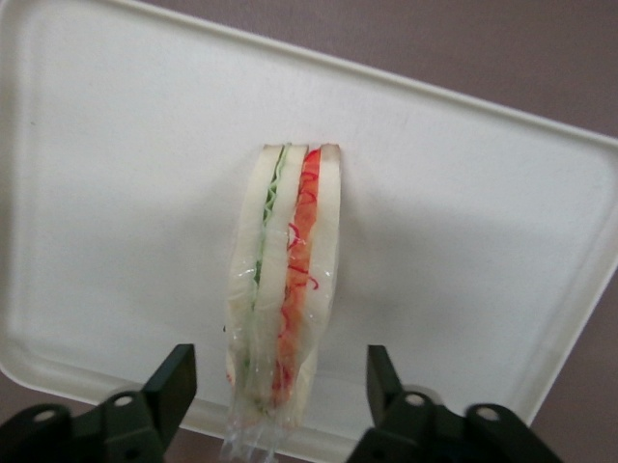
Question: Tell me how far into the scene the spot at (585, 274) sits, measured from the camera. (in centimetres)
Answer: Approx. 23.6 centimetres

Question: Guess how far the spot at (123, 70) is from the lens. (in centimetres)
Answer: Approx. 21.7 centimetres

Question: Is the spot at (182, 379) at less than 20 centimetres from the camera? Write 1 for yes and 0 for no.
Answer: 1

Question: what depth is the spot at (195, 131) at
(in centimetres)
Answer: Approx. 22.4 centimetres

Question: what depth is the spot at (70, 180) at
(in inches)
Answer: Approx. 9.3 inches

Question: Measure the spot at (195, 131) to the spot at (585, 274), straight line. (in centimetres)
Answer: Approx. 25.9 centimetres

